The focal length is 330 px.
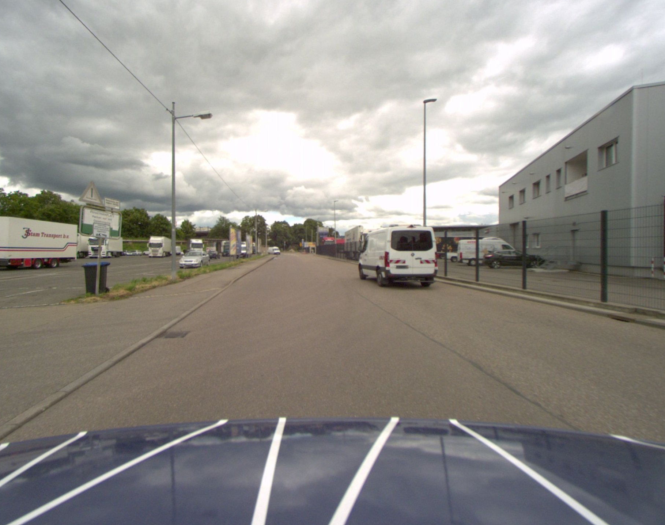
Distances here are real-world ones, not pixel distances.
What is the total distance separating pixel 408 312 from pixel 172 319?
588cm

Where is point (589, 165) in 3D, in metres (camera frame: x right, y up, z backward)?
(17.79, 6.97, -26.53)

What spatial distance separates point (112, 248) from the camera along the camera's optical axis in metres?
51.7

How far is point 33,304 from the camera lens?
28.6ft

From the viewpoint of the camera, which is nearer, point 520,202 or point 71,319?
point 71,319

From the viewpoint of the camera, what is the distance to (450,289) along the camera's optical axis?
13.4 m

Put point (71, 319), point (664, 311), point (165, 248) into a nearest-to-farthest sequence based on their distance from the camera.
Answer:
1. point (71, 319)
2. point (664, 311)
3. point (165, 248)

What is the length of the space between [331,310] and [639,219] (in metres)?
18.4

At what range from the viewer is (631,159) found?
1940cm

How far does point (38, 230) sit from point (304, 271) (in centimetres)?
2194

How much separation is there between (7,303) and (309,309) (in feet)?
29.7

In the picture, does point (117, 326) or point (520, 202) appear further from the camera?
point (520, 202)

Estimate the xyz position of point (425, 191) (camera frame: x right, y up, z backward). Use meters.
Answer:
(4.85, 3.89, -19.03)

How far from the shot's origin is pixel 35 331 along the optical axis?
6.02m

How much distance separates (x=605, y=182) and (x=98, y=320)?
85.8ft

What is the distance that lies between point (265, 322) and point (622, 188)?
21.4 m

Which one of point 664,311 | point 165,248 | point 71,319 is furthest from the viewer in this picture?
point 165,248

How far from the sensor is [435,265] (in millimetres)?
11951

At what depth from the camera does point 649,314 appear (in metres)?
7.93

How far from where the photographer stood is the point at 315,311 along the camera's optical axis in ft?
29.1

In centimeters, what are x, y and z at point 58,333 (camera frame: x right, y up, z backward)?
(-555, -145, -599)

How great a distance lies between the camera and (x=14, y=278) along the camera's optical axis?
17.6 metres

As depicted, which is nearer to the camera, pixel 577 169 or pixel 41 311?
pixel 41 311
